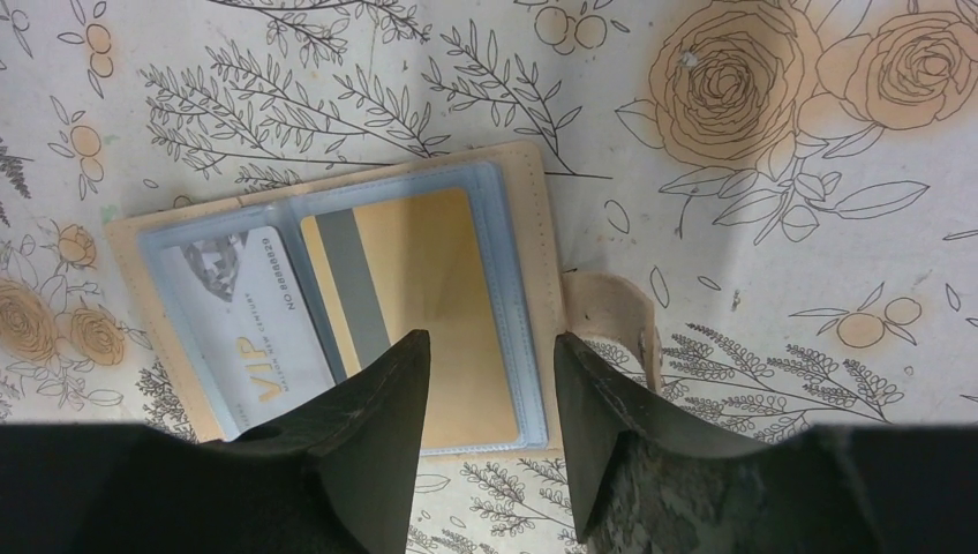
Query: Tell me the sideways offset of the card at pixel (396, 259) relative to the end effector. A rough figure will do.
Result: left by 3 centimetres
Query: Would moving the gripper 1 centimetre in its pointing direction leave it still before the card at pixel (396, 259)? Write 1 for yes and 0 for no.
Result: 1
